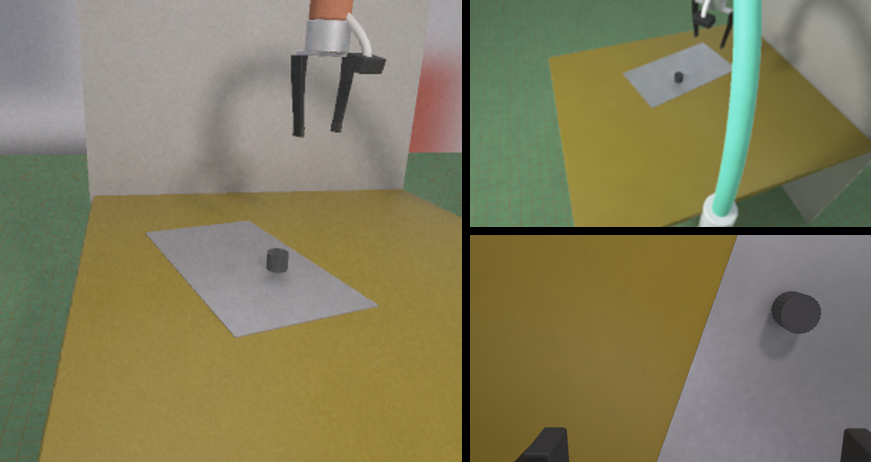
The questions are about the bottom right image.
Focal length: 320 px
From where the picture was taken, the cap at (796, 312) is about twenty-eight centimetres away.
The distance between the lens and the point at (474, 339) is thirty-three centimetres.
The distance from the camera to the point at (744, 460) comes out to thirty-six centimetres.
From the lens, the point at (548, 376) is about thirty-three centimetres away.
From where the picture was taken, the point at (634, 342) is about thirty-two centimetres away.
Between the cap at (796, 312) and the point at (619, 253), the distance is seventeen centimetres.
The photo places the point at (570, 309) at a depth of thirty-two centimetres.
